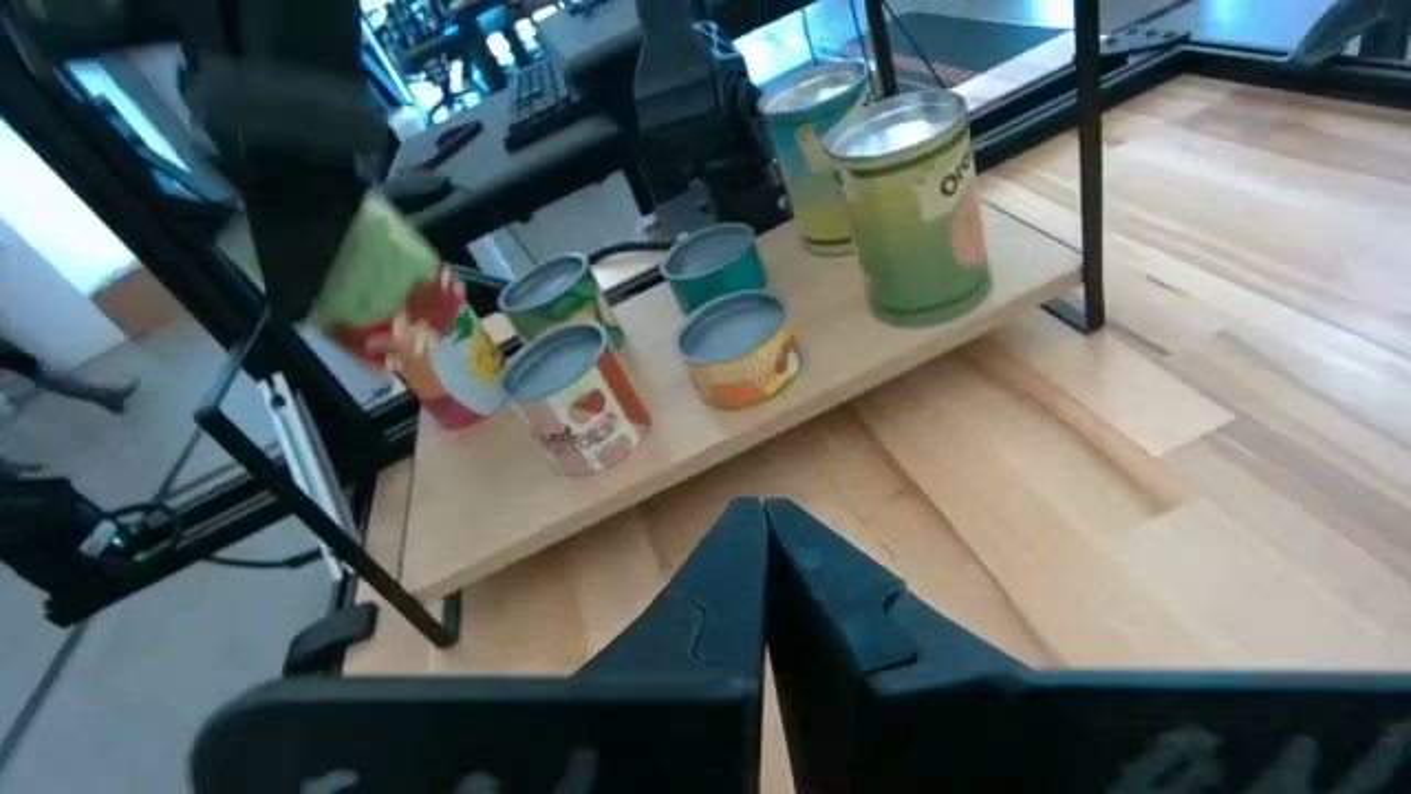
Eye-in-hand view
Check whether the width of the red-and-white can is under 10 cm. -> Yep.
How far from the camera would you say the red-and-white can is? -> About 36.7 cm.
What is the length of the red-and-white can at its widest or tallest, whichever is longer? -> About 8.4 cm.
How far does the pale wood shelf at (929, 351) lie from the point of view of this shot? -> About 37.7 cm.
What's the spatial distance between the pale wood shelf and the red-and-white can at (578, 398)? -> About 18.5 cm.
